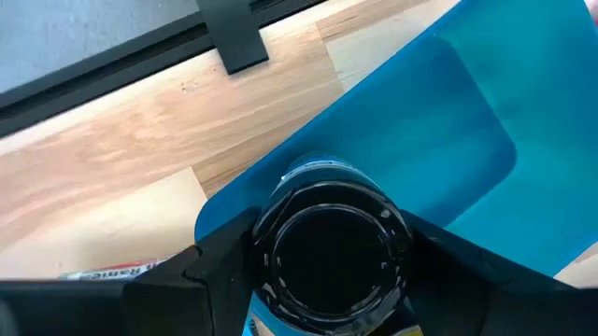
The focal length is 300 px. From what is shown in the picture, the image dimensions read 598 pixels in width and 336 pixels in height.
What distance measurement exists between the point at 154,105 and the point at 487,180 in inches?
8.41

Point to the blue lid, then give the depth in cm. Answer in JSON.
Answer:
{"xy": [439, 140], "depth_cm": 19.3}

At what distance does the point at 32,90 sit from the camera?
0.531 feet

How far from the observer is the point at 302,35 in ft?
0.578

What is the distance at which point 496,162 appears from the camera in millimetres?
200

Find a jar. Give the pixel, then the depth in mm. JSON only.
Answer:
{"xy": [329, 247], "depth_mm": 78}

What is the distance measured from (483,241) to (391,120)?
93 mm

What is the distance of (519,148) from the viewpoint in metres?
0.199

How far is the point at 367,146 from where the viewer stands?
0.188 m

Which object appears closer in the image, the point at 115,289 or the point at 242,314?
the point at 115,289

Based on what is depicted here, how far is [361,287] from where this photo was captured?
0.079 meters

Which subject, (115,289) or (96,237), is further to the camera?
(96,237)

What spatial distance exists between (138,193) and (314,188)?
13.7cm

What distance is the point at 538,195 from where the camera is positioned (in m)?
0.178

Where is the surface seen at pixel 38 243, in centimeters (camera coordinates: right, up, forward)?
(-14.9, -4.2, 17.1)

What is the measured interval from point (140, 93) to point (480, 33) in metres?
0.198

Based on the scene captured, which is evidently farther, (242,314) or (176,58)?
(176,58)

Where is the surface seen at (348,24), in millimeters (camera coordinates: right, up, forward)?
(29, 86, 179)

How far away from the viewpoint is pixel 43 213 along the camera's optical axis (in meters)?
0.170
